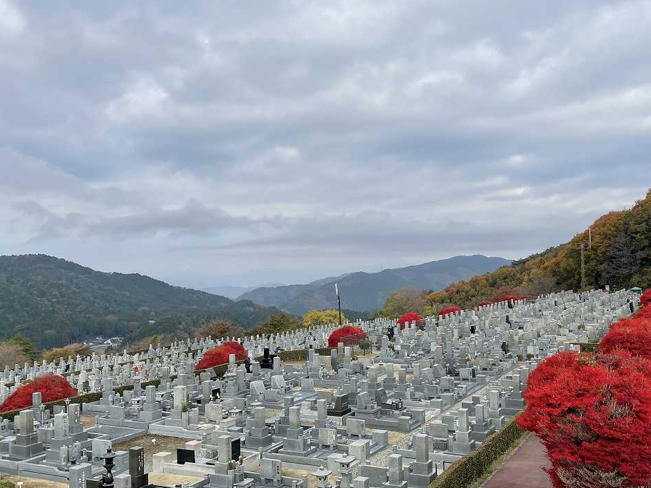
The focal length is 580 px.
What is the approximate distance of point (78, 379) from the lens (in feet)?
112

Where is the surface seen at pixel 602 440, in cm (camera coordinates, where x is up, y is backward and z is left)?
(-391, -1108, -549)

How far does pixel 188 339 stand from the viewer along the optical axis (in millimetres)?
64394

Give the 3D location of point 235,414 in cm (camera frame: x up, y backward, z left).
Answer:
(-772, -2563, 406)

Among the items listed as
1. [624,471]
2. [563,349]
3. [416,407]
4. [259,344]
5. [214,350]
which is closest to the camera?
[624,471]

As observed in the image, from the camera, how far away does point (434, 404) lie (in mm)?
26062

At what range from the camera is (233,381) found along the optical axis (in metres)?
30.5

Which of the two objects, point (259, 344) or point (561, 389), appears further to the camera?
point (259, 344)

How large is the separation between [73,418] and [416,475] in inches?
581

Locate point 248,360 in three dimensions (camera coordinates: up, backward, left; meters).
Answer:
(-8.15, -39.59, 5.28)

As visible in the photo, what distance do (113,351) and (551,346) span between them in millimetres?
54591

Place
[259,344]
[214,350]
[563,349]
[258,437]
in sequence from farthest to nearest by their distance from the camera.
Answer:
[259,344] → [214,350] → [563,349] → [258,437]

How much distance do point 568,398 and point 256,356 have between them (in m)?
33.1

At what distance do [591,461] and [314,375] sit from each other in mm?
22646

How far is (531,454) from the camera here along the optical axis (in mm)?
18492

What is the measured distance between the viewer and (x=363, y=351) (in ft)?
149

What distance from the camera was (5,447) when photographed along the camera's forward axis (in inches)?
855

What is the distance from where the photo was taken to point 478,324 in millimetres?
49485

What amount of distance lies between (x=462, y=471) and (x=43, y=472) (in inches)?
555

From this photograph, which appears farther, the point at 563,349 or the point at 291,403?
the point at 563,349

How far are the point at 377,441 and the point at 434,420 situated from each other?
4.41m

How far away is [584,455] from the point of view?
36.6ft

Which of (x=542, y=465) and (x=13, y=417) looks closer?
(x=542, y=465)
